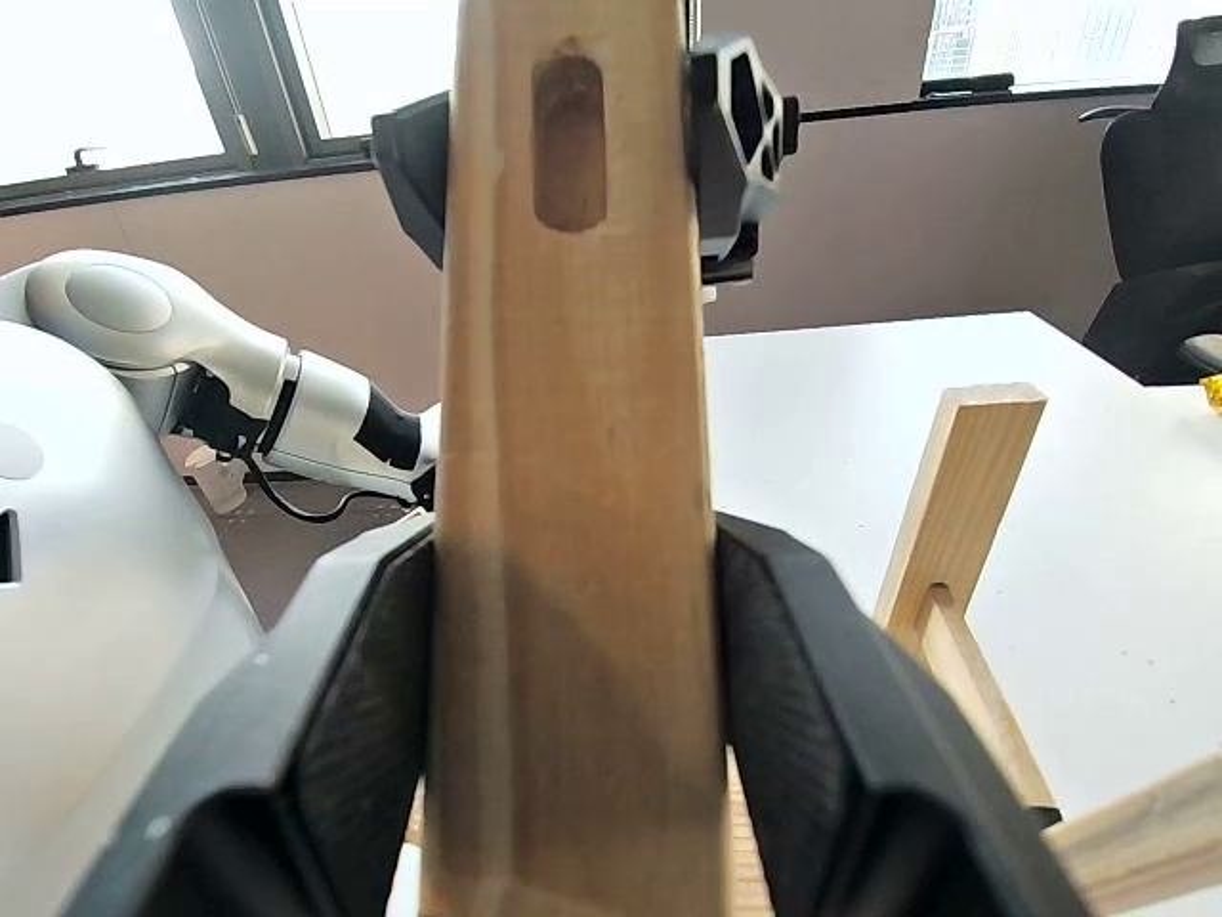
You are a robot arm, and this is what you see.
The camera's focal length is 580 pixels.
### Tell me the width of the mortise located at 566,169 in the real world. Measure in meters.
0.012

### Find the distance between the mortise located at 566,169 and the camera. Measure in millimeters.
94

